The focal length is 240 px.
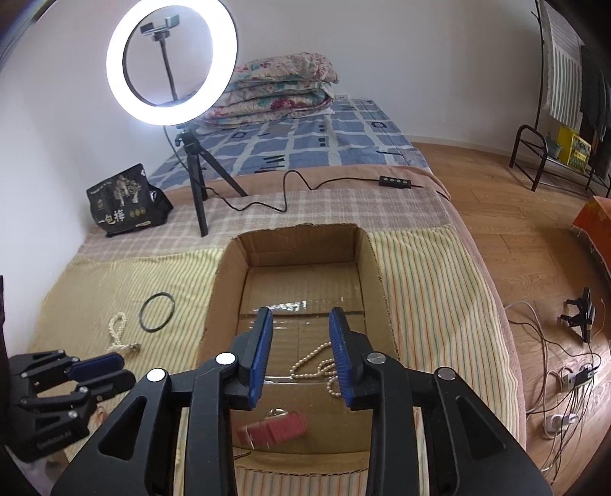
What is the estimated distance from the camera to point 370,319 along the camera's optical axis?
241 millimetres

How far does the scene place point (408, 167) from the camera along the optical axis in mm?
506

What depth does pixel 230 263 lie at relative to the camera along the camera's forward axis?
0.283m

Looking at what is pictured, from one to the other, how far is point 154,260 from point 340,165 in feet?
1.572

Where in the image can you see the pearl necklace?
(311, 363)

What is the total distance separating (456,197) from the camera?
0.930 m

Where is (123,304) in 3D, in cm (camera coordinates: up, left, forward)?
(-9.0, 31.4, 32.4)

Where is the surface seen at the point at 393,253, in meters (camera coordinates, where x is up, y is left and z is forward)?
(0.000, -0.133, 0.318)

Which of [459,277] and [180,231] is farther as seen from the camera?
[180,231]

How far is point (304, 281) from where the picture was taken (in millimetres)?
304

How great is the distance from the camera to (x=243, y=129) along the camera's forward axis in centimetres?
94.5

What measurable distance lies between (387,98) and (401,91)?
11.4 centimetres

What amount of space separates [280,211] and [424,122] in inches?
58.70

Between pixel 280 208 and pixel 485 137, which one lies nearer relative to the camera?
pixel 280 208

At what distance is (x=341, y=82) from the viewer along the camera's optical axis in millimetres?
1185

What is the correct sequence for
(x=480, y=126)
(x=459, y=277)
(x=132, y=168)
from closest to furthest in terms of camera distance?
1. (x=459, y=277)
2. (x=132, y=168)
3. (x=480, y=126)

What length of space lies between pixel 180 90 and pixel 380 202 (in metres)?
1.192

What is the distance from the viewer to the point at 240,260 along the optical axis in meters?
0.306
